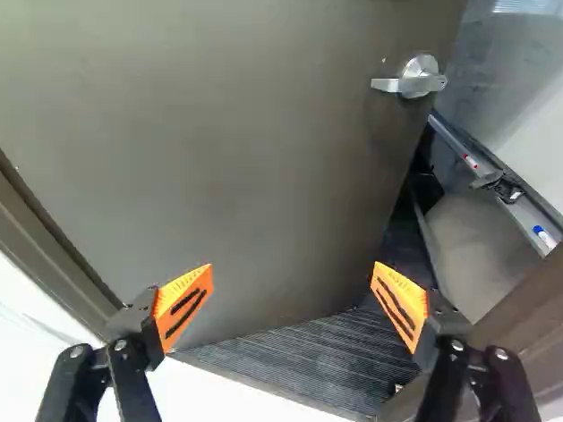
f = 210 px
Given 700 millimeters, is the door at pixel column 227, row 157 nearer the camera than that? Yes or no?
Yes.
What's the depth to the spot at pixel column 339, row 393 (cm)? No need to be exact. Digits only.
79
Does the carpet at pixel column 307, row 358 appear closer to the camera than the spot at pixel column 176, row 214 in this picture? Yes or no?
No.
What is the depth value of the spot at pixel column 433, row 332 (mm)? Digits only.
105
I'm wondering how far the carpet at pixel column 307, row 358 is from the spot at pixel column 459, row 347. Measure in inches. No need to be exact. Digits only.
39
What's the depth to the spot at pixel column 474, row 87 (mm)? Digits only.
1020
